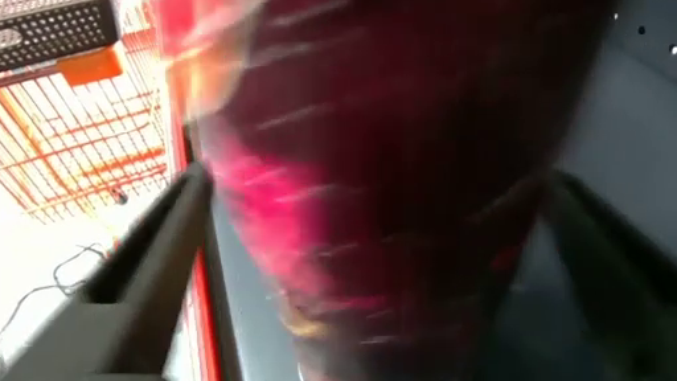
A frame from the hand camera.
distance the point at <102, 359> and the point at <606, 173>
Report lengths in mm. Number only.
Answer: 254
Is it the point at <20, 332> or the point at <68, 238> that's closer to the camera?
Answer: point at <20, 332>
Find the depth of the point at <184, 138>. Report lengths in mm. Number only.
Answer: 279
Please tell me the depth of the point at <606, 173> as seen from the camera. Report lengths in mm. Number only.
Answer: 238
